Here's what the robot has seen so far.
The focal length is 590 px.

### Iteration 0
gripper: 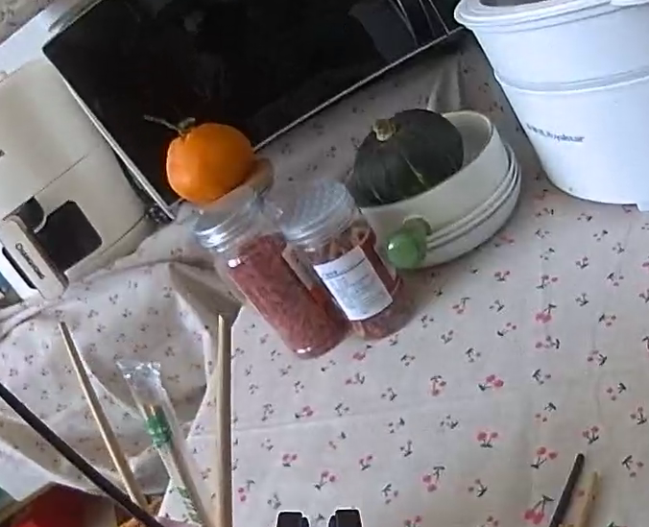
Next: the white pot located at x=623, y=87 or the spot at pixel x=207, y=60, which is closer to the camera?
white pot located at x=623, y=87
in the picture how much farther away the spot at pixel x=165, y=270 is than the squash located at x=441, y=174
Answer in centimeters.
20.4
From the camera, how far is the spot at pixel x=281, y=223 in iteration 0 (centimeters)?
44.4

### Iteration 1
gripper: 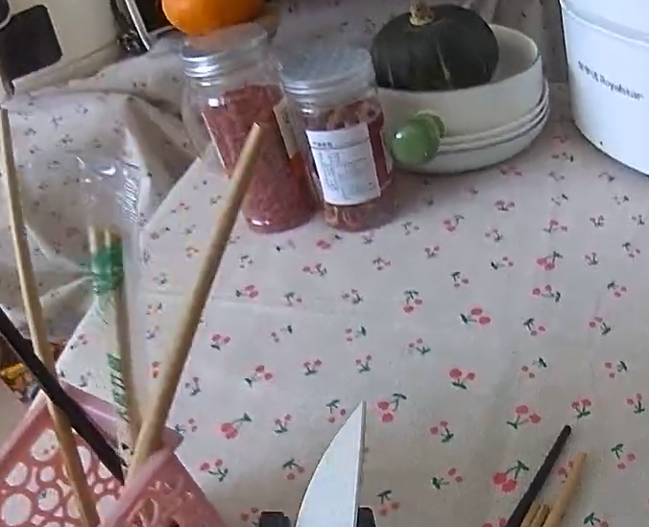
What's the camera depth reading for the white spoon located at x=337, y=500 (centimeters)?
10.2

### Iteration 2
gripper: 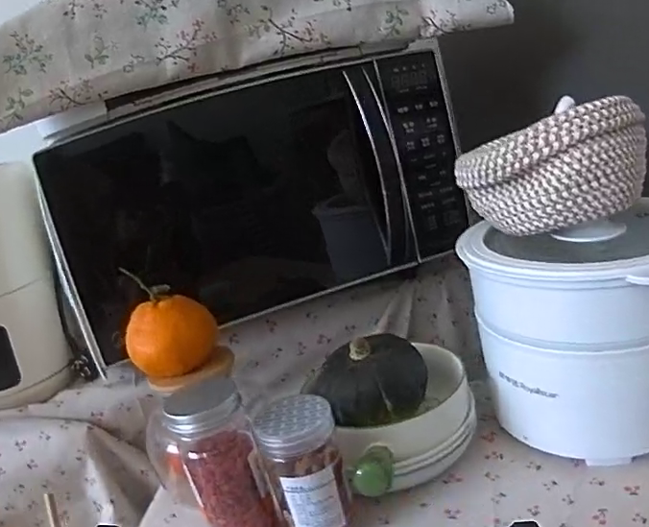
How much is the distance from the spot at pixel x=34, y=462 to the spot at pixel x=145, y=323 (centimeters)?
24.3
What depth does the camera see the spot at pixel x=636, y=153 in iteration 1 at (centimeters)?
37.9
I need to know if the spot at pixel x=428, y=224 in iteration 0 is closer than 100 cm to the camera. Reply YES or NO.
YES
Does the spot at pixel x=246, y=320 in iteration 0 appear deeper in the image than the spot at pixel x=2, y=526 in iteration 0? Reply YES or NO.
NO
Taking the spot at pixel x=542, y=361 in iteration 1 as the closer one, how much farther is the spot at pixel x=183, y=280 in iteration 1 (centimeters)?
12.2
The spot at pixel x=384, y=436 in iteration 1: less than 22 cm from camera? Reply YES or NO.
NO
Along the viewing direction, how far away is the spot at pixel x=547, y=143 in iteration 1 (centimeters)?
45.3
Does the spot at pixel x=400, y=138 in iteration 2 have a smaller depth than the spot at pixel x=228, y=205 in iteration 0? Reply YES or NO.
NO
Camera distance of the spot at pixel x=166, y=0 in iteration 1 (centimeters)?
44.4
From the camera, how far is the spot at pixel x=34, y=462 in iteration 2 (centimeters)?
56.9
